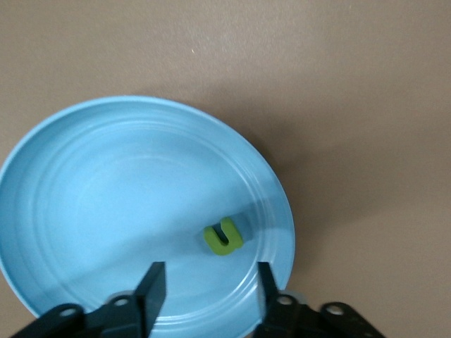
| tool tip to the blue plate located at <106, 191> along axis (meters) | 0.030 |
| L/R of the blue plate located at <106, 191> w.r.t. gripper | left |
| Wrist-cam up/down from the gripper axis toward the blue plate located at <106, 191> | up |
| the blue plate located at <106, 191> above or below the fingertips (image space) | above |
